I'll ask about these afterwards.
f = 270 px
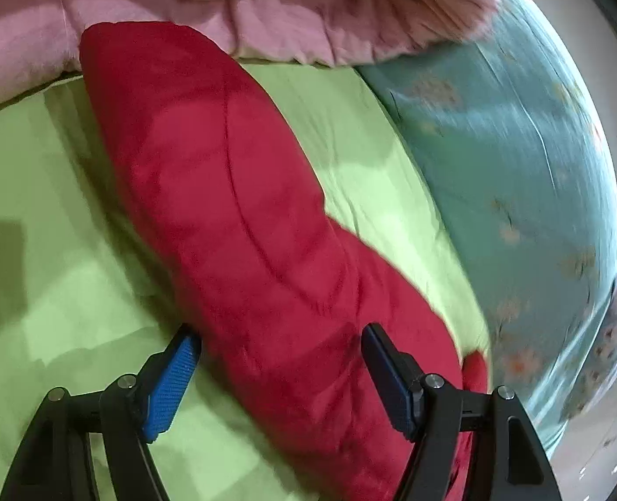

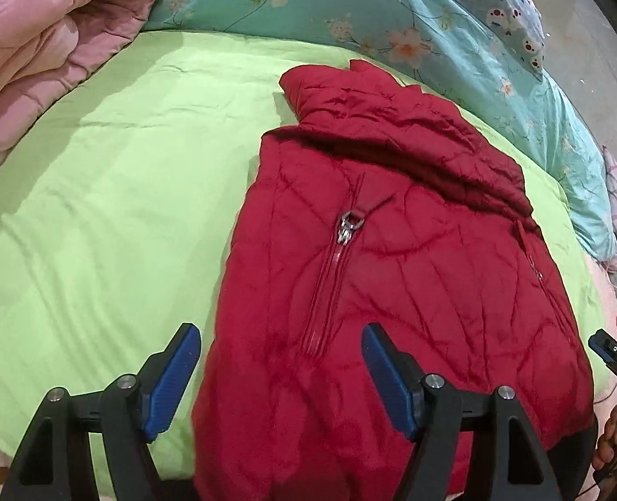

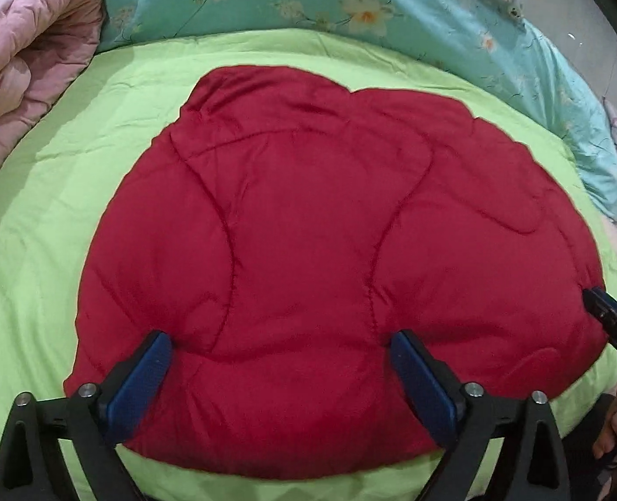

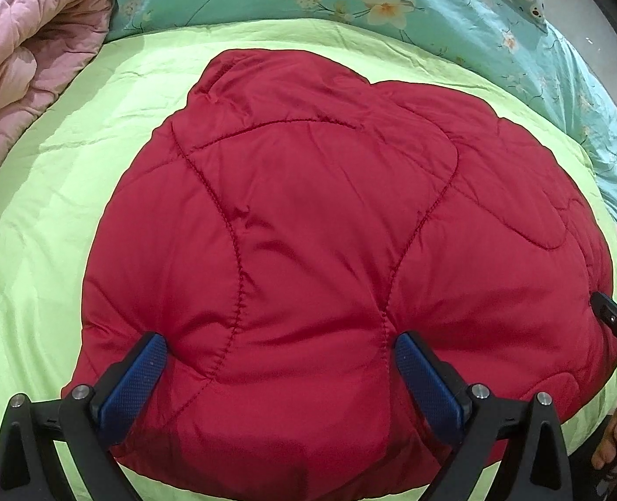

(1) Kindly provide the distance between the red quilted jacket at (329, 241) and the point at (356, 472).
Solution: Approx. 100 millimetres.
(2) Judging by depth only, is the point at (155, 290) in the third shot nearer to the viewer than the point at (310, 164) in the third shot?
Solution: Yep.
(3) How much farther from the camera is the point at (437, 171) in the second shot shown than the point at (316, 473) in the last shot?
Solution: 217 millimetres.
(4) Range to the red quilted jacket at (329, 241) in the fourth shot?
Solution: Approx. 113 millimetres.
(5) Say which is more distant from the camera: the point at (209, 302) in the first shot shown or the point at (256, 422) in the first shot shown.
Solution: The point at (256, 422) in the first shot shown.
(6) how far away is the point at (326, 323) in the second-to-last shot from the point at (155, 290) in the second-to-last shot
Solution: Approx. 71 millimetres.
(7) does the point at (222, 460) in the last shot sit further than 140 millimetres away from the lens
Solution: Nope.
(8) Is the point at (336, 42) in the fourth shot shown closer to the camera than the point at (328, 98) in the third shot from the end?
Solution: Nope.
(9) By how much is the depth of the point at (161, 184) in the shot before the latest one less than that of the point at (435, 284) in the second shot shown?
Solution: 96 millimetres.
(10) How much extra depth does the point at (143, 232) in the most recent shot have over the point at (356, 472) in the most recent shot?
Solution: Approx. 26 millimetres.
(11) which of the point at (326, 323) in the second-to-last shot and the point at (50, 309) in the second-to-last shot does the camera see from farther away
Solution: The point at (50, 309) in the second-to-last shot.
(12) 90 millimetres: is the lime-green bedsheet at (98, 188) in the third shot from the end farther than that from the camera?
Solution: Yep.
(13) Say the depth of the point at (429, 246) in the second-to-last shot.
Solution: Approx. 123 millimetres.
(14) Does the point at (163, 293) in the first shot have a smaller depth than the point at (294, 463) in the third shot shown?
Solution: Nope.
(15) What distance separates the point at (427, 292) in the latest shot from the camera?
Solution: Approx. 113 millimetres.
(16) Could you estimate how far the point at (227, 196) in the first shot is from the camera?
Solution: Approx. 97 millimetres.
